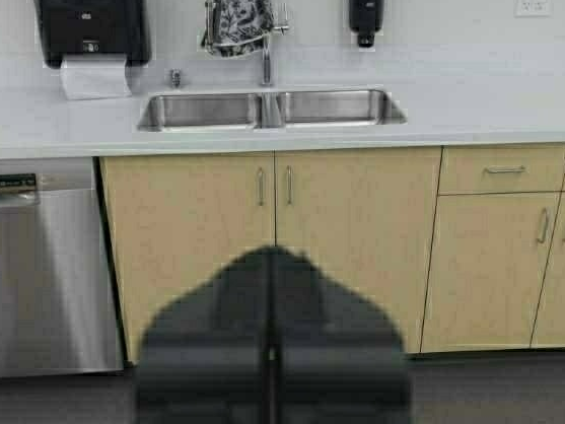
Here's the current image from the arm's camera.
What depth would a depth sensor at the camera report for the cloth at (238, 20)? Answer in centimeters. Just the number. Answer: 191
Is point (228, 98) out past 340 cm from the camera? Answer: No
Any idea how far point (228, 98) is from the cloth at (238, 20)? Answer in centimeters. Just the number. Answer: 23
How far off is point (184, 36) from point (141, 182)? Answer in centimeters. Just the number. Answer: 59
